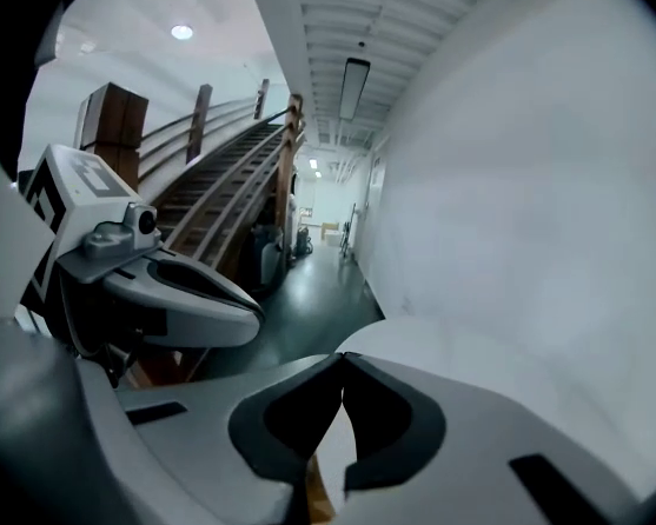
Tell me if the dark polished floor @ (310, 277) is nearer to the camera than 20 ft. Yes or no?
Yes.
For this photo, is the spot at (258, 232) or the spot at (338, 274) closer to the camera?
The spot at (258, 232).
From the camera, how far is the spot at (370, 180)?
10 ft.
Depth to the spot at (436, 173), please.
3 ft.
Tell me which of the spot at (446, 148) and the spot at (318, 279) is more distant from the lens.
The spot at (318, 279).
